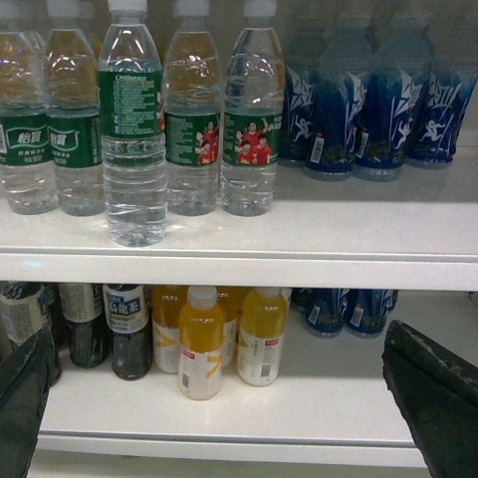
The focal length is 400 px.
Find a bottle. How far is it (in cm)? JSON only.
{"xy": [128, 75], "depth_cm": 32.7}
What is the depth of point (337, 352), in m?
0.69
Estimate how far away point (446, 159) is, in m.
0.62
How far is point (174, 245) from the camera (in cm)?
41.1
